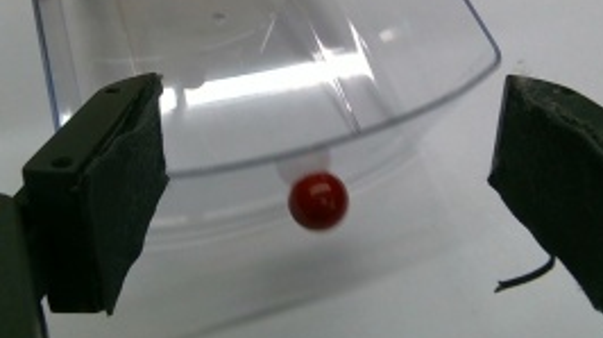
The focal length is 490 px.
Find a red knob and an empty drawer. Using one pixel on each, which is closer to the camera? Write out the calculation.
Red knob: at (318, 200), depth ≈ 13.9 cm
Empty drawer: at (255, 39), depth ≈ 22.2 cm
Depths: 13.9 < 22.2
Closer: red knob
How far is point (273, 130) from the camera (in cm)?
19.4
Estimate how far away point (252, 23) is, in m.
0.228
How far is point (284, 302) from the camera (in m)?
0.156
